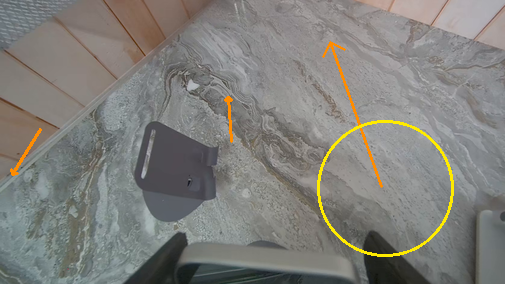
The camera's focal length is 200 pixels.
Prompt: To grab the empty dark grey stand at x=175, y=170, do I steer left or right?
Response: left

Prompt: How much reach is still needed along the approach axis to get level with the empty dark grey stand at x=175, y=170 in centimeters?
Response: roughly 9.6 centimeters

